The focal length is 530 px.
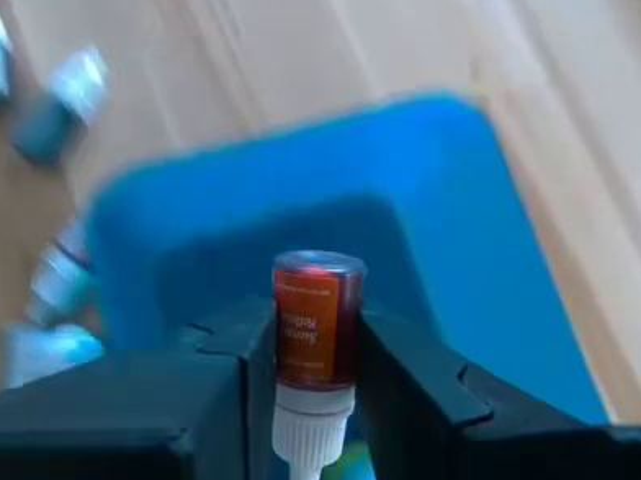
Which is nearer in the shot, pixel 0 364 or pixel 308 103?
pixel 0 364

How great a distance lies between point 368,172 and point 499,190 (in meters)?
0.042

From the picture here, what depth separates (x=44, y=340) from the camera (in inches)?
6.76

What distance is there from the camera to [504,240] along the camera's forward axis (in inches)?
6.58

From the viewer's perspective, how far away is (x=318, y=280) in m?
0.093

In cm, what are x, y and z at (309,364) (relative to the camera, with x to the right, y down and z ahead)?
(-0.2, 2.2, 9.5)

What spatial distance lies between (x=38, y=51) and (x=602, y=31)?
0.265 m

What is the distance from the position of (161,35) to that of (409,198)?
136 mm

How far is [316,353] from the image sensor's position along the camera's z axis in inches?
3.72

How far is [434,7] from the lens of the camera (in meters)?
0.254

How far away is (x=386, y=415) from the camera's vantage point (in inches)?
3.22

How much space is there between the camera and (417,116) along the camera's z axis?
0.166 metres

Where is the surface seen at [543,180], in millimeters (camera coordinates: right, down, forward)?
(99, -27, 247)

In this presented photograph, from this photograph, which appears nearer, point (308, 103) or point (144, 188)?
point (144, 188)

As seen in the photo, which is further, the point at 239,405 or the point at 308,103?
the point at 308,103

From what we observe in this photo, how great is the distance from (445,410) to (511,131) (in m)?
0.210

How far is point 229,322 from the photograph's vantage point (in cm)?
8.9

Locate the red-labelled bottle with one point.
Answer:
(314, 338)
